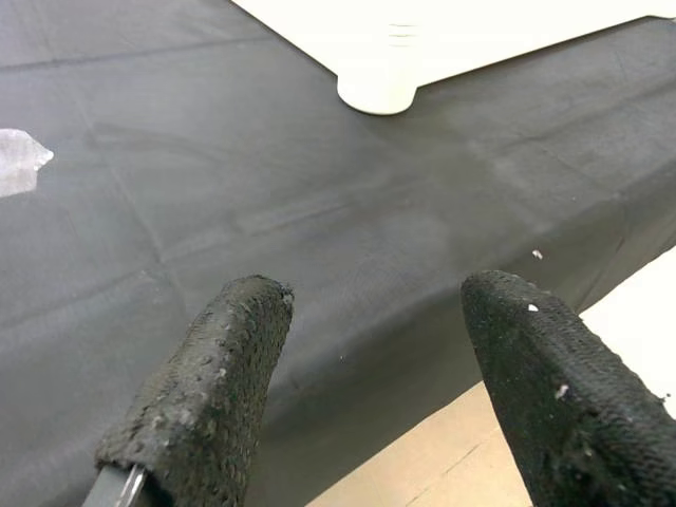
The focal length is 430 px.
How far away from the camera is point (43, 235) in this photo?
0.661 ft

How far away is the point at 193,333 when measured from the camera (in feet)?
0.23

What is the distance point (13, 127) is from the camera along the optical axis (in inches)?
9.79

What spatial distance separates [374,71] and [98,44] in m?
0.22

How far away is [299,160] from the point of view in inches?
10.54

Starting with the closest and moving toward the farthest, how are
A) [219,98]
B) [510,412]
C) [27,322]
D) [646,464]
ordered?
1. [646,464]
2. [510,412]
3. [27,322]
4. [219,98]

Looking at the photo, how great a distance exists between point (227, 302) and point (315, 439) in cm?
14.5

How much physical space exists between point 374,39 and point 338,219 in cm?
12.3

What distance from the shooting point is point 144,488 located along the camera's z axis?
0.05 metres

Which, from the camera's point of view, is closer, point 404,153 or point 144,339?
point 144,339

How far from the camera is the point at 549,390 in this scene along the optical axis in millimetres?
66

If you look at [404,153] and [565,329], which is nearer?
[565,329]

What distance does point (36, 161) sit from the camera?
0.765ft

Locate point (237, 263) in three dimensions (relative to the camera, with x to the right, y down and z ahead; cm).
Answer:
(-5.1, 0.5, 20.9)

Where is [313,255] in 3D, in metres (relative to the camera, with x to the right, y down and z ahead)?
(-0.015, 0.001, 0.219)

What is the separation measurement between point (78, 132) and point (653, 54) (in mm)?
543

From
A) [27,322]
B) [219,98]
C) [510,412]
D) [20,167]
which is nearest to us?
[510,412]

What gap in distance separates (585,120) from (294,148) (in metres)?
0.24

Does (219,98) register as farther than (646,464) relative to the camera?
Yes

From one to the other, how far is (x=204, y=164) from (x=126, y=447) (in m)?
0.22

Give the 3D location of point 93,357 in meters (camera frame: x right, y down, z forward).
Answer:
(-0.097, 0.041, 0.167)

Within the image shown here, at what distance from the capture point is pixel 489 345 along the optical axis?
8.8cm

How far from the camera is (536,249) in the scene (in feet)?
0.81
